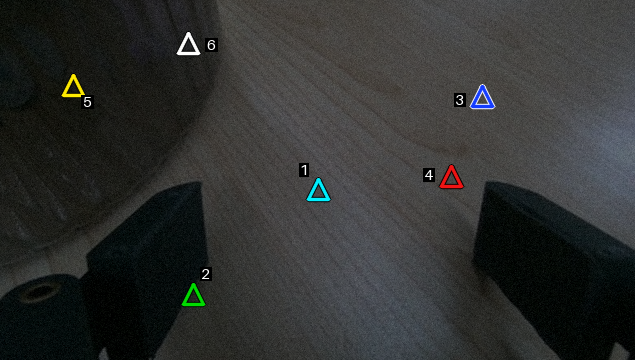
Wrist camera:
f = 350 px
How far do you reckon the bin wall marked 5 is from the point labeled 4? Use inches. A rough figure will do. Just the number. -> 4
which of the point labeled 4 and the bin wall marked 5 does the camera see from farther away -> point labeled 4
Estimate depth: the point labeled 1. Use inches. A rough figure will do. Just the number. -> 4
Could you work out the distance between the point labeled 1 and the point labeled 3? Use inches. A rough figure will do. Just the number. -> 3
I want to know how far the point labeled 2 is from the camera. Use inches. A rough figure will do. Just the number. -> 4
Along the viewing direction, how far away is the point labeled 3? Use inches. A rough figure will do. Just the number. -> 5
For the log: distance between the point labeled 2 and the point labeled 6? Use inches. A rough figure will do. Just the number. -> 3
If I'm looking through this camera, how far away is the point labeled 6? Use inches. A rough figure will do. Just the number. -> 4
